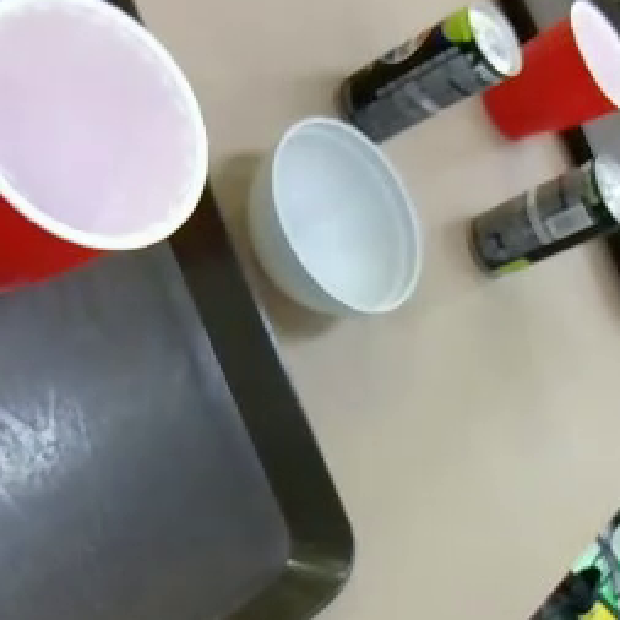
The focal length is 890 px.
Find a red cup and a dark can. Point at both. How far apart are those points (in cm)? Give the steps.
Red cup: pixel (579, 77), depth ≈ 65.1 cm
Dark can: pixel (469, 52), depth ≈ 51.7 cm
Gap in the image plane ≈ 12.3 cm
Depth gap = 65.1 - 51.7 = 13.4 cm
Distance = √(gap in the image plane² + depth gap²) = √(12.3² + 13.4²) = 18.2 cm
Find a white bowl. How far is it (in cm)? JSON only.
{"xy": [334, 224], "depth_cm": 52.1}
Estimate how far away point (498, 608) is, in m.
0.58
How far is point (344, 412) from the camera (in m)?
0.52
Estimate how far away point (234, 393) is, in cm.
45.7
